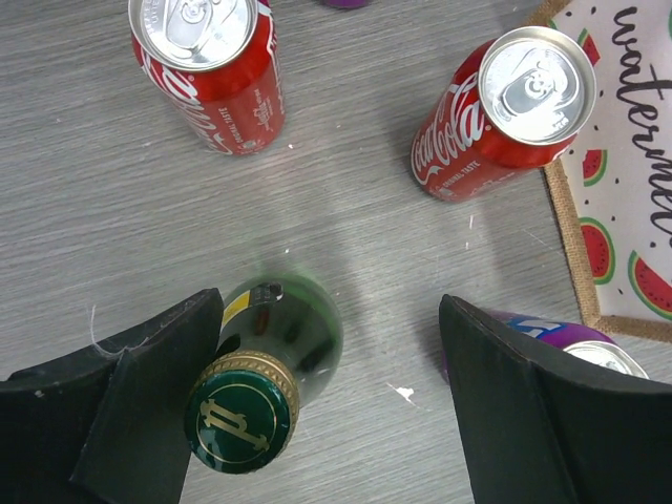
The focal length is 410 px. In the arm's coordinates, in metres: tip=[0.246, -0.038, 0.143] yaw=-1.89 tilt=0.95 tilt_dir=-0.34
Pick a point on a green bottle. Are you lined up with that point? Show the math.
Green bottle: pixel (280, 336)
Spot straight below the gripper: (323, 292)
Error right in the picture: about -0.016 m
Error up in the picture: about -0.013 m
Picture right, in the arm's axes = (cos(yaw), sin(yaw)) = (cos(-1.89), sin(-1.89)) = (-0.314, -0.949)
Picture up, in the arm's axes = (-sin(yaw), cos(yaw)) = (0.949, -0.314)
Move = error right * picture right + error up * picture up = -0.016 * (-0.314, -0.949) + (-0.013) * (0.949, -0.314) = (-0.007, 0.019) m
New position = tip + move = (0.246, -0.038) + (-0.007, 0.019) = (0.239, -0.019) m
Distance to move = sqrt((-0.007)^2 + 0.019^2) = 0.02025 m
Lined up (within 0.02 m)? 0.02025 >= 0.02, so no
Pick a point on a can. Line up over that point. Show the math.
Can: pixel (519, 100)
Spot straight below the gripper: (323, 292)
Error right in the picture: about 0.083 m
Error up in the picture: about 0.086 m
Picture right, in the arm's axes = (cos(yaw), sin(yaw)) = (cos(-1.89), sin(-1.89)) = (-0.314, -0.949)
Picture up, in the arm's axes = (-sin(yaw), cos(yaw)) = (0.949, -0.314)
Move = error right * picture right + error up * picture up = 0.083 * (-0.314, -0.949) + 0.086 * (0.949, -0.314) = (0.056, -0.106) m
New position = tip + move = (0.246, -0.038) + (0.056, -0.106) = (0.302, -0.144) m
Distance to move = sqrt(0.056^2 + (-0.106)^2) = 0.120 m
Lined up to begin with (within 0.02 m)? 0.120 >= 0.02, so no
